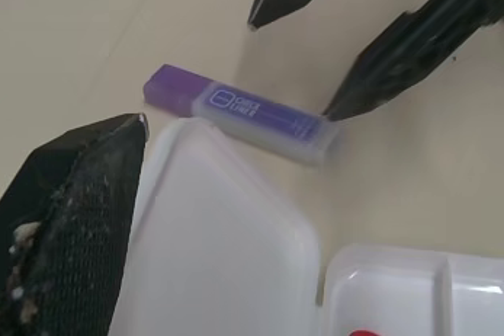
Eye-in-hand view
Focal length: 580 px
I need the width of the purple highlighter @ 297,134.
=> I'd say 2.2 centimeters.
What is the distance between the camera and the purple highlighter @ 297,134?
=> Around 29.0 centimeters.
